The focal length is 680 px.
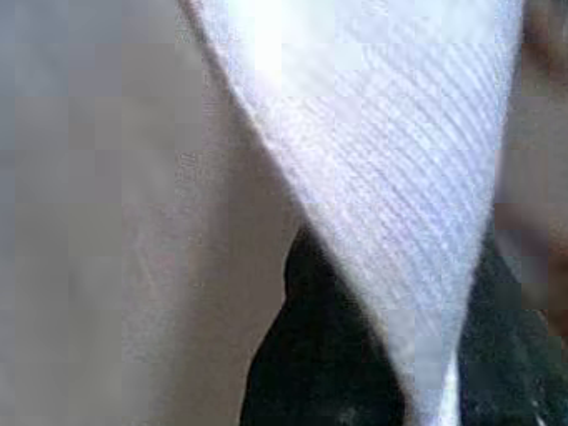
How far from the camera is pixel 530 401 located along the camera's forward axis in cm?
6.0

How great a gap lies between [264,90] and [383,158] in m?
0.012

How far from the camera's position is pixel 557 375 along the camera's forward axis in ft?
0.208

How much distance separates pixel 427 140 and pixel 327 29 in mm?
14

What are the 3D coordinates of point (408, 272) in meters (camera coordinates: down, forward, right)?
(0.005, 0.059, 0.011)

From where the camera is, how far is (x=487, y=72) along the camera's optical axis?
0.201ft

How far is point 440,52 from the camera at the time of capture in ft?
0.199

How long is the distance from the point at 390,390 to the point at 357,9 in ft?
0.116

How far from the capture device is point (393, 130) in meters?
0.058

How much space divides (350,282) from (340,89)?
0.017 metres

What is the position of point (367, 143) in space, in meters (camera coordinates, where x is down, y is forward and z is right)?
(-0.006, 0.058, 0.007)

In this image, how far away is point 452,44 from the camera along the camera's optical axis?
6.1cm

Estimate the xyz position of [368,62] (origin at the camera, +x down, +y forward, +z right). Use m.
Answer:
(-0.014, 0.060, 0.008)

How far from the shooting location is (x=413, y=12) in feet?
0.202

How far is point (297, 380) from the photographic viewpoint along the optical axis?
6.2cm

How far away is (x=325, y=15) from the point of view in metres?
0.062
